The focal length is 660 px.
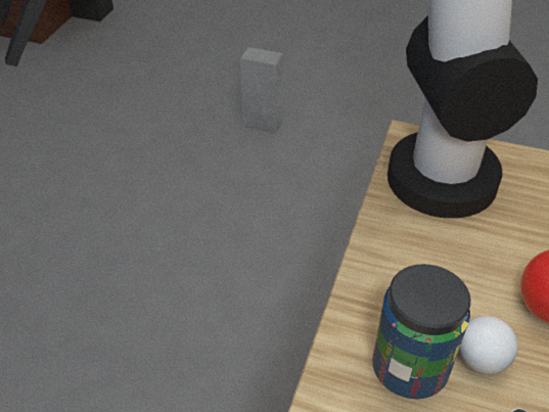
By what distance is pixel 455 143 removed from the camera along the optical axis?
773mm

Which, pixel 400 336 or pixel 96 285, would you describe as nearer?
pixel 400 336

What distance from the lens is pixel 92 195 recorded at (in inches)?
69.84

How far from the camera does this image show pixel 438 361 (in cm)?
59.3

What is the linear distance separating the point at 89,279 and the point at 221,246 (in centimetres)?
32.7

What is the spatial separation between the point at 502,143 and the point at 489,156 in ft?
0.29

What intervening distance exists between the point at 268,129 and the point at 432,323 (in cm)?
144.6

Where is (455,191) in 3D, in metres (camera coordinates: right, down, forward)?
(0.220, -0.017, 0.805)

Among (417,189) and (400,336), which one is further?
(417,189)

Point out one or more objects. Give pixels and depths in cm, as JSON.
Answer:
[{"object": "jar", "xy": [420, 330], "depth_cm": 56.7}, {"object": "ball", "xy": [489, 345], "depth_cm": 62.9}]

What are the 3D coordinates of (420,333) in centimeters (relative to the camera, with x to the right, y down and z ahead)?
(12.7, 11.1, 57.2)

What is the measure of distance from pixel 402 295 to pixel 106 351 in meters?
1.00

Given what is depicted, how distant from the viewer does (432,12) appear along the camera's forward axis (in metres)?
0.68

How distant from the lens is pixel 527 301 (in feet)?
2.27

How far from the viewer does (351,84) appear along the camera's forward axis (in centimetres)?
214.4

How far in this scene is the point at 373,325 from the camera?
2.320 feet

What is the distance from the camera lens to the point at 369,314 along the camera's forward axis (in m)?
0.72

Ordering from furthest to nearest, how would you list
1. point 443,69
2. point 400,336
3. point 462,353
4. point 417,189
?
1. point 417,189
2. point 443,69
3. point 462,353
4. point 400,336
